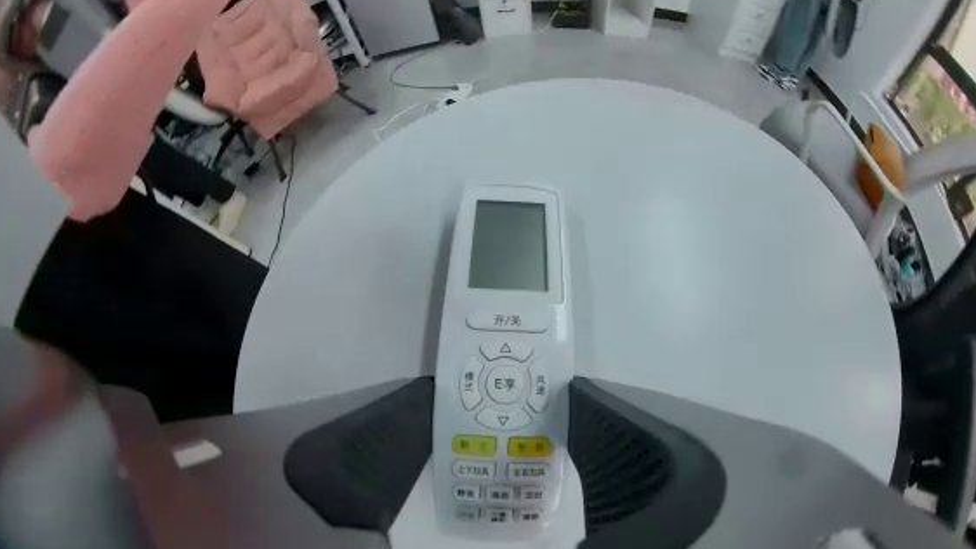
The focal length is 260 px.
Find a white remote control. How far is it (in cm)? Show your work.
Location: (504, 348)
Endpoints: (438, 358), (572, 367)
Apparent size = √((572 − 438)² + (367 − 358)²) = 134 px
Physical size ≈ 5.0 cm
Distance from the camera = focal length × physical size ÷ apparent size = 260 × 5.0 ÷ 134 = 9.7 cm
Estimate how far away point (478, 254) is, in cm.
10.5
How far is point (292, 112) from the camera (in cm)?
103.8
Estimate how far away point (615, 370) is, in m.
0.114
